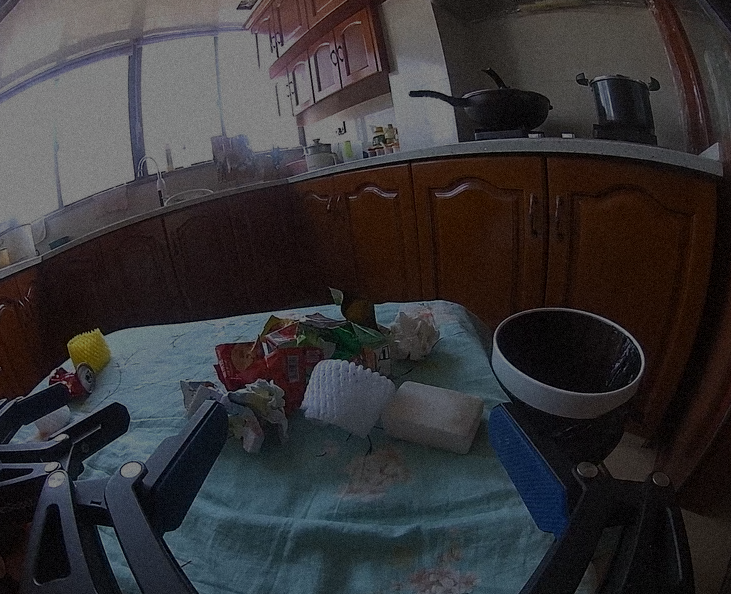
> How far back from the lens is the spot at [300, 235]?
1697 millimeters.
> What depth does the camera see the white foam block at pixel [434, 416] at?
239 millimeters.
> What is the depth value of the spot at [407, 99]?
1213 millimeters.
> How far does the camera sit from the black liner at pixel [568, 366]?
398 millimeters.
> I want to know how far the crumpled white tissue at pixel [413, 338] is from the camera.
359 millimeters.
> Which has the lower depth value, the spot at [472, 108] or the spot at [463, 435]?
The spot at [463, 435].
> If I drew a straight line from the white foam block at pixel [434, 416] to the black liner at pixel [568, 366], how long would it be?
301 millimeters.
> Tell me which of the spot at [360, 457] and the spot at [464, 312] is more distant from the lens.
The spot at [464, 312].
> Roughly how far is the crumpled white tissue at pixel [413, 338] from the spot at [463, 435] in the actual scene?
153 millimeters.
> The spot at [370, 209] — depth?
1192 millimeters.
